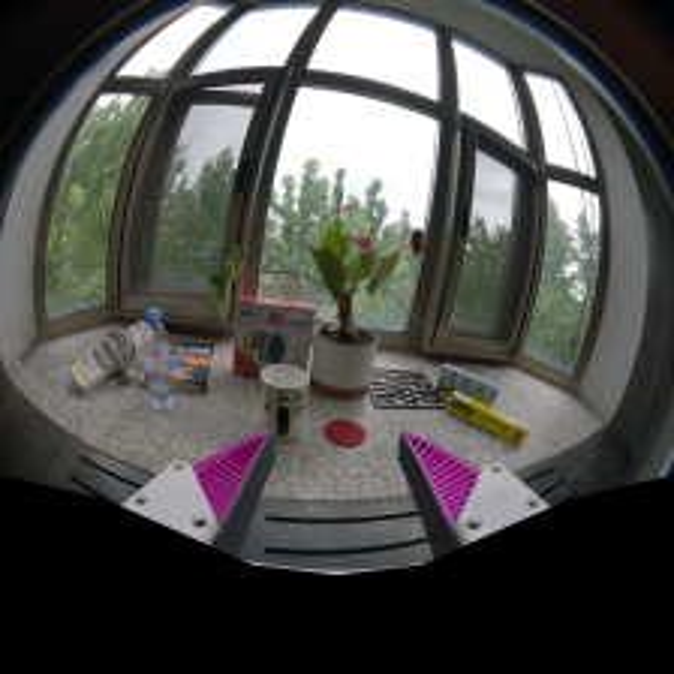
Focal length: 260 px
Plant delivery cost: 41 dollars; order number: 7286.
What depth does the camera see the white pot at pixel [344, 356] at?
Roughly 62.8 cm.

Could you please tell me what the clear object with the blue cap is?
It is a clear plastic bottle.

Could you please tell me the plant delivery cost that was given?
The plant delivery cost is 41 dollars.

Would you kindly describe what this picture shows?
A gripper with two magenta-ribbed fingers faces a speckled windowsill holding a potted plant, a mug, a bottle, boxes and other small items, with green trees outside the windows.

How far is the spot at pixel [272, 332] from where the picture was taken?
Roughly 66.5 cm.

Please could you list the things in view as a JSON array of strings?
["potted plant", "mug", "plastic bottle", "boxes", "red round coaster", "black openwork mat", "windows", "trees", "speckled windowsill", "gripper fingers"]

